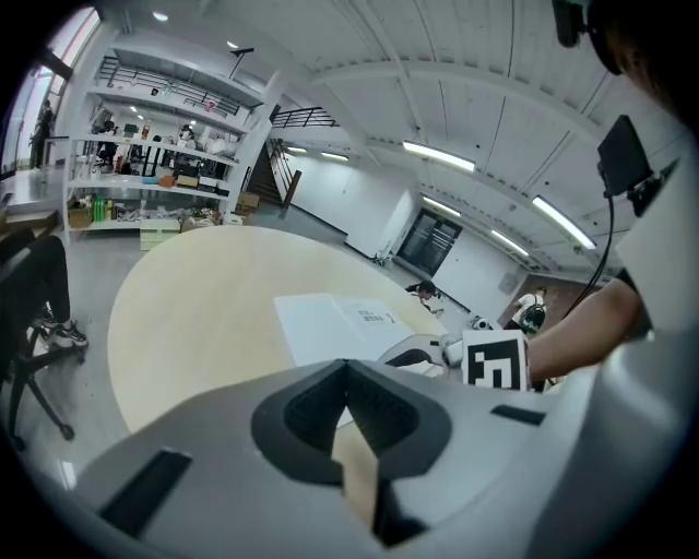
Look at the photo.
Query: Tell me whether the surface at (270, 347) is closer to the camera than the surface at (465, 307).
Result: yes
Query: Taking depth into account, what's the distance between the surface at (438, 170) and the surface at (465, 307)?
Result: 4.61 m
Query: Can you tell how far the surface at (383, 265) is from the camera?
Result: 5.00 m
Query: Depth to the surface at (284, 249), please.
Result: 0.59 m
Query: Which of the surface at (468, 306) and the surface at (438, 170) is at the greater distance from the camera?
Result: the surface at (468, 306)
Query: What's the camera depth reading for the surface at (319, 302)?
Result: 0.39 m
